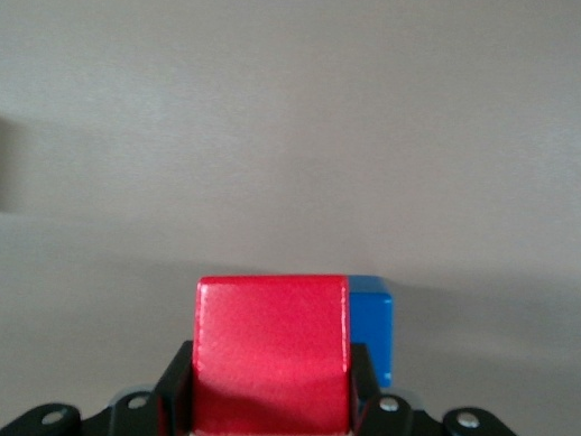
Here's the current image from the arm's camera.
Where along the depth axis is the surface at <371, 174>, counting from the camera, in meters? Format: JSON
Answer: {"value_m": 0.229}
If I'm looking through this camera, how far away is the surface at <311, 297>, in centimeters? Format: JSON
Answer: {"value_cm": 13.6}
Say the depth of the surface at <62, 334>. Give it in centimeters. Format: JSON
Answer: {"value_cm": 25.0}
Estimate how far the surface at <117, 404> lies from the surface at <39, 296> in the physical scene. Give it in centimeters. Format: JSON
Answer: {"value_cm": 16.2}
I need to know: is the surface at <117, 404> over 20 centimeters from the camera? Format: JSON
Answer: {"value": false}
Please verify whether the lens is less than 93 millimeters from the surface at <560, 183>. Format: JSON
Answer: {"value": false}
